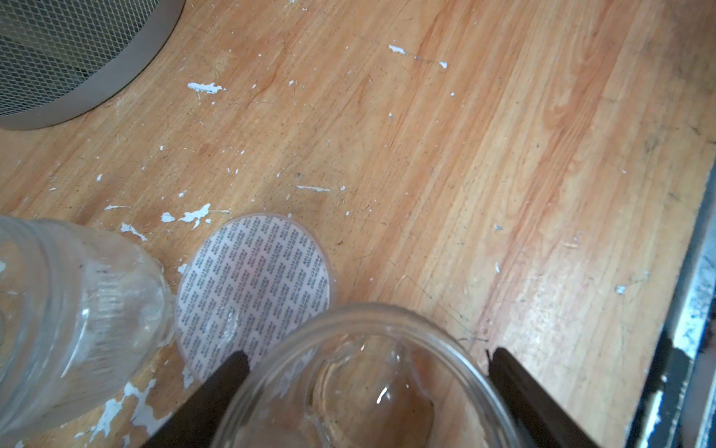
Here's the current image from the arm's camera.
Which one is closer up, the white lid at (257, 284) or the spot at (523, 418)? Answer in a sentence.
The closer one is the spot at (523, 418).
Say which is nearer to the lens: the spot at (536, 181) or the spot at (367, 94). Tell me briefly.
The spot at (536, 181), it seems.
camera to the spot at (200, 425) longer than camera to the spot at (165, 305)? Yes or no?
no
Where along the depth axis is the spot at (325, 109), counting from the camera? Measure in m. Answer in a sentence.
It's roughly 0.181 m from the lens.
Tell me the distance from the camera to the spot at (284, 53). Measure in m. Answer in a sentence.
I'd say 0.198 m.
